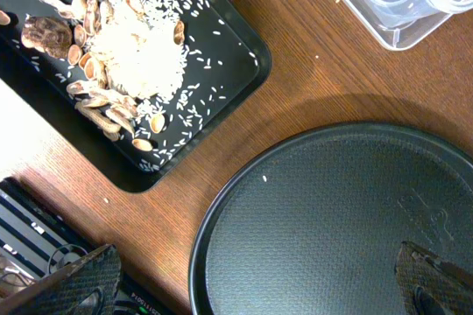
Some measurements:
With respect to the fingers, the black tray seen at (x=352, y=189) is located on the right.
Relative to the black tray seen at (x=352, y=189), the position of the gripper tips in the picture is lower.
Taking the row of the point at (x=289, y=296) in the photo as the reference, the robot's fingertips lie above it.
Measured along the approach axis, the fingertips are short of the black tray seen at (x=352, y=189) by 7.7 in.
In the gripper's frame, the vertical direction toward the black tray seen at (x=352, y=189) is down.
